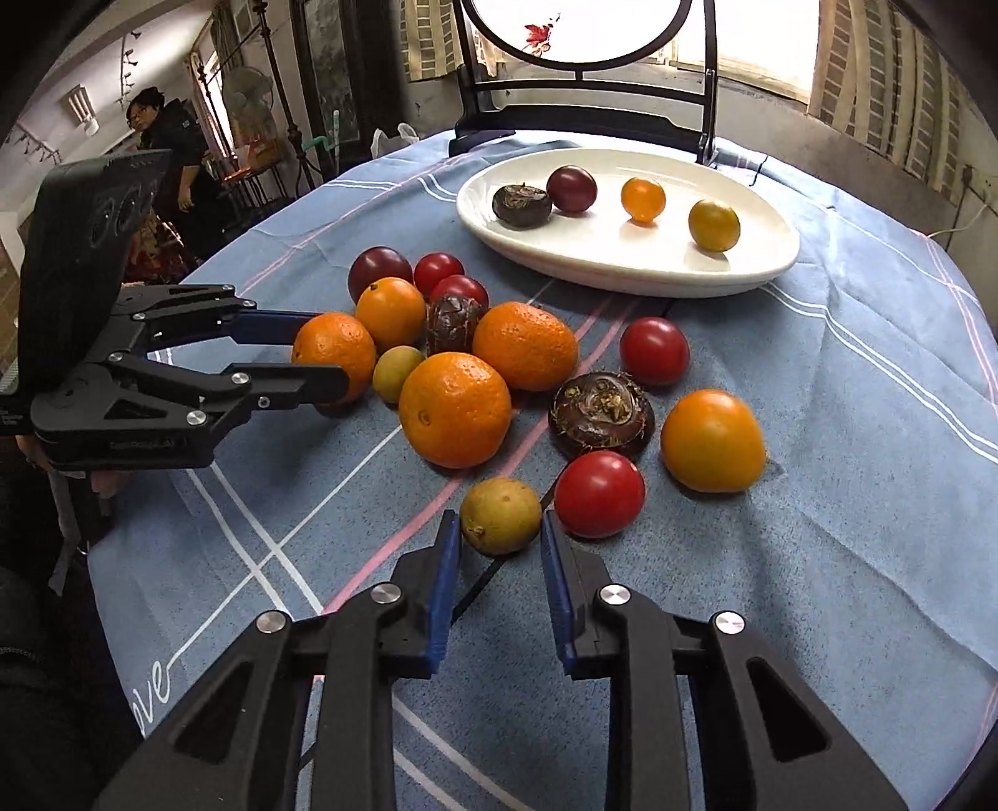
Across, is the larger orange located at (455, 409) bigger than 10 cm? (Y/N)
N
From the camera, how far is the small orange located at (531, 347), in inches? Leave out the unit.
5.7
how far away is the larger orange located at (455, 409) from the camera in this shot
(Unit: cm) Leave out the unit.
12.8
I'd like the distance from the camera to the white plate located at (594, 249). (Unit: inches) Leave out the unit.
9.1
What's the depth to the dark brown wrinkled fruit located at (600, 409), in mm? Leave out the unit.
138
